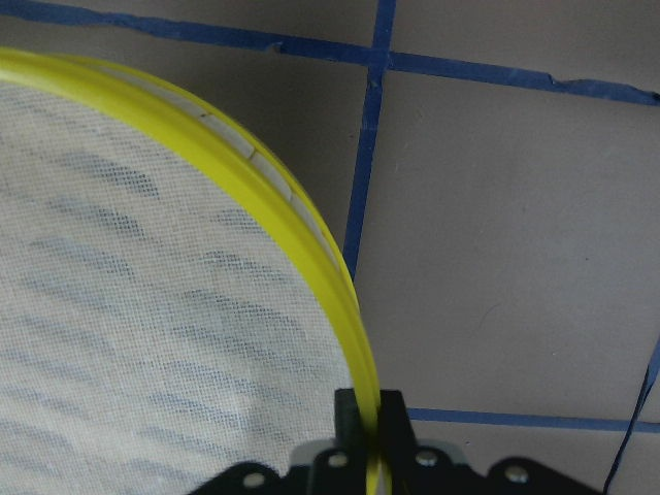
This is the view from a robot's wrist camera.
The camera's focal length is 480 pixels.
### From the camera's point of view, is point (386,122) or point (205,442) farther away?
point (386,122)

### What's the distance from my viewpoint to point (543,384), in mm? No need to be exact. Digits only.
350

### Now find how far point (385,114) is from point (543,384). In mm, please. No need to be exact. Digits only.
226

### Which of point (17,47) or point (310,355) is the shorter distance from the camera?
point (310,355)

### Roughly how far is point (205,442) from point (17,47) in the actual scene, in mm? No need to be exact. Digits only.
236

